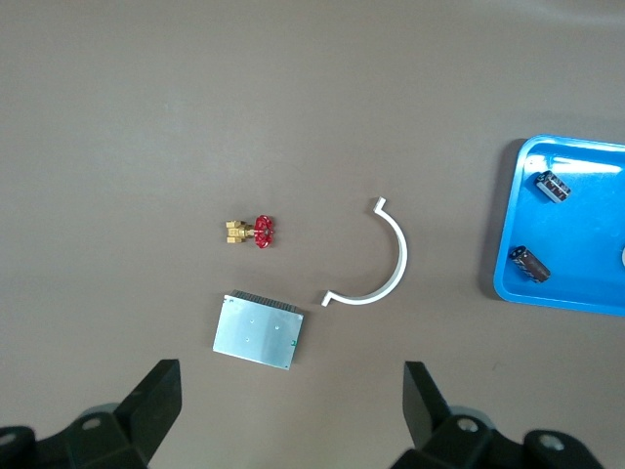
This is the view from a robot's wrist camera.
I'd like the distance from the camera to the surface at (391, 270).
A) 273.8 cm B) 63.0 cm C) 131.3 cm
B
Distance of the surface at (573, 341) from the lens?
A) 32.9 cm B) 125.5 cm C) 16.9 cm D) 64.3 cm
D
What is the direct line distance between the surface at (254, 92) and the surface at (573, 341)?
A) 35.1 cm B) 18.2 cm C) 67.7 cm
C
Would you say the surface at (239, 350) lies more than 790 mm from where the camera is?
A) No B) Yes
A
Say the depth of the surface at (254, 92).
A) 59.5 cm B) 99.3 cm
A
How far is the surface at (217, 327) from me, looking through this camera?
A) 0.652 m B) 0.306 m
A
